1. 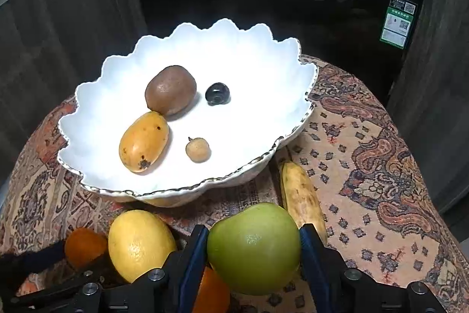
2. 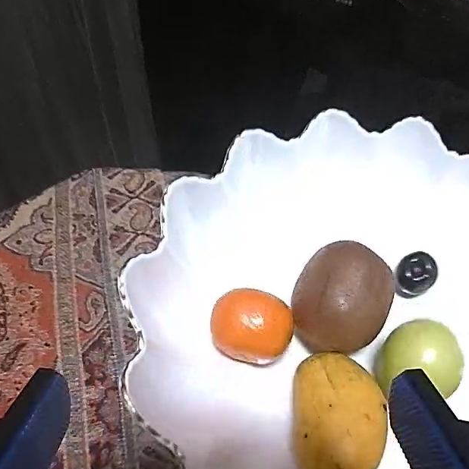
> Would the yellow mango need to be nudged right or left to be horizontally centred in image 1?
right
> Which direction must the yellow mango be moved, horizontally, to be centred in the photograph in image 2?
left
